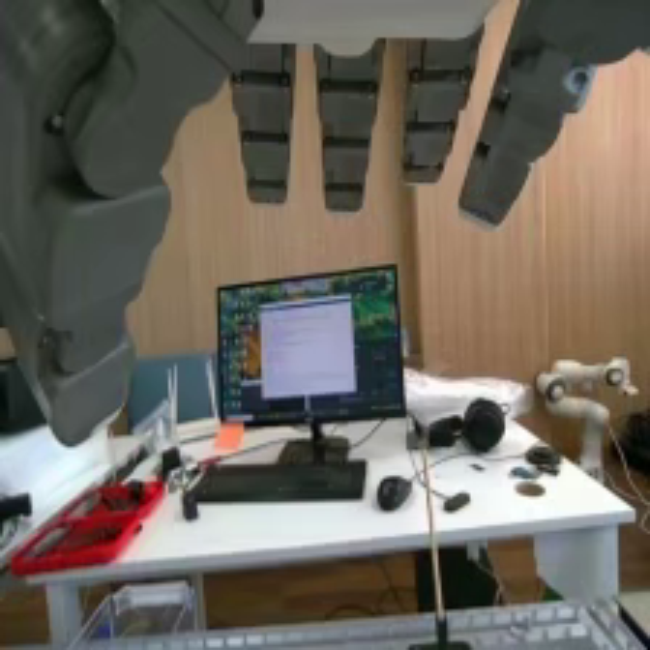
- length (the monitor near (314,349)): 51 cm
